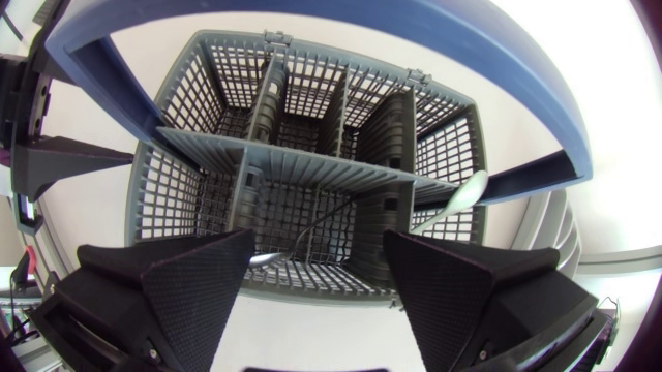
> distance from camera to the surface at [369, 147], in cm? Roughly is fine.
It's about 21 cm away.
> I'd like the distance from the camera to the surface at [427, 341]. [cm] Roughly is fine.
Roughly 6 cm.
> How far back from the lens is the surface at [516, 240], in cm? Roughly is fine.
Approximately 27 cm.
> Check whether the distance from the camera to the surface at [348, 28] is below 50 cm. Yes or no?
yes
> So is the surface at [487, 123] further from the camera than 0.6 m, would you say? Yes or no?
no
